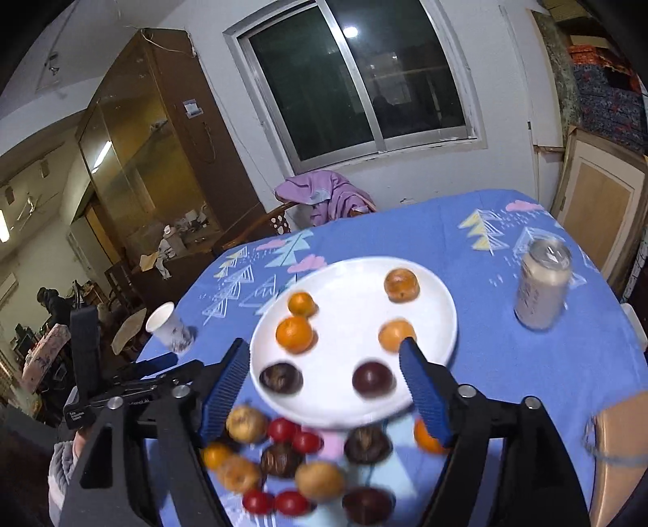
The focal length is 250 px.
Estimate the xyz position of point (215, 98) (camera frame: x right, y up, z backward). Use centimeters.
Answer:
(-66.3, 106.5, -110.7)

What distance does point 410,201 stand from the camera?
4.191 ft

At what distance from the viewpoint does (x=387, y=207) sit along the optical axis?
1.34 metres

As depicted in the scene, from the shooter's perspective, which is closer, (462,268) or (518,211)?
(462,268)

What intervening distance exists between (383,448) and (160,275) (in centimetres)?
160.7

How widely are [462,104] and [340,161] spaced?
80.2 cm

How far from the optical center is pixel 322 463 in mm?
168

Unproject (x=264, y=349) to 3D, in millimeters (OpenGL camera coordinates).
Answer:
(-81, -96, -313)

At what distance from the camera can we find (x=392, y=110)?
1.10 metres

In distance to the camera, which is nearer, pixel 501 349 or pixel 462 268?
pixel 501 349

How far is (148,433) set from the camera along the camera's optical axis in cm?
6.1

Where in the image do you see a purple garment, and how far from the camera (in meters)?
[324,195], 1.068 meters

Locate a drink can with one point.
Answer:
(543, 280)

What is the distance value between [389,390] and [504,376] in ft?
0.40

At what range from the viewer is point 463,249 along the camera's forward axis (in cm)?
36.1

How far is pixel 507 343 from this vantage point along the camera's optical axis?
0.21m

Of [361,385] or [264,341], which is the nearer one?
[361,385]

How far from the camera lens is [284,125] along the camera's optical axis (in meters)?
1.30

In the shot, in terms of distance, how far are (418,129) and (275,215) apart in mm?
914

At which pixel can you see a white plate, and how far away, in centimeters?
(348, 288), 37.2 centimeters

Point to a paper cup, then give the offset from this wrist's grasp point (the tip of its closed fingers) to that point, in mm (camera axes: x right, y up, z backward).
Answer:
(168, 328), offset (-276, -56, -239)
